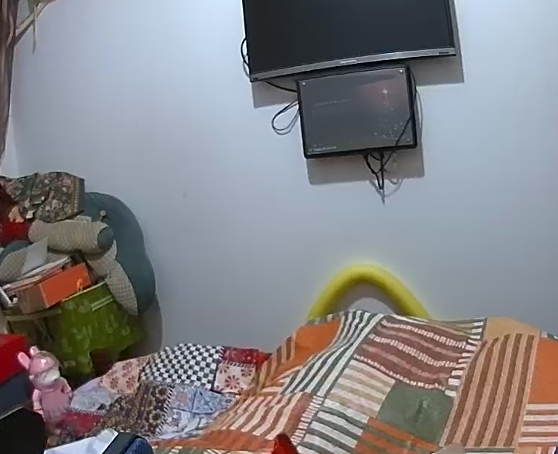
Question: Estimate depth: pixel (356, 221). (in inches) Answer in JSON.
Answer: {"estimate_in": 66.6}

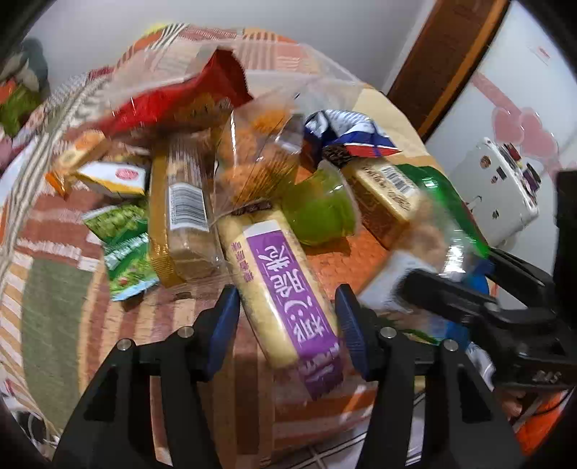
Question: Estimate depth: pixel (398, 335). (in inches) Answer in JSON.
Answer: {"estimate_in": 2.7}

